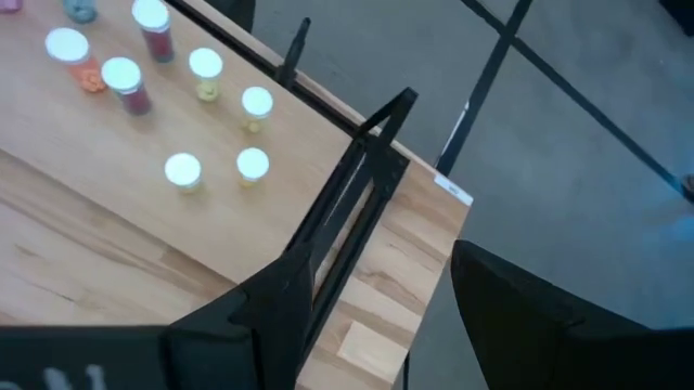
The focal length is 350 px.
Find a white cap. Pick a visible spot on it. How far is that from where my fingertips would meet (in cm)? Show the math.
Where the fingertips would meet: pixel (385, 256), depth: about 10.9 cm
White cap: pixel (66, 41), depth: about 25.8 cm
Ahead = object depth - fingertip depth = 25.8 - 10.9 = 14.9 cm
Right of the fingertips: about -22.2 cm
Down from the fingertips: about -13.3 cm
Straight-line distance = sqrt(ahead^2 + right^2 + down^2) = sqrt(14.9^2 + (-22.2)^2 + (-13.3)^2) = 29.9 cm
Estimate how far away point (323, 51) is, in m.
1.416
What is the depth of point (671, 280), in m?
1.984
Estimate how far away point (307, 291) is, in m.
0.094
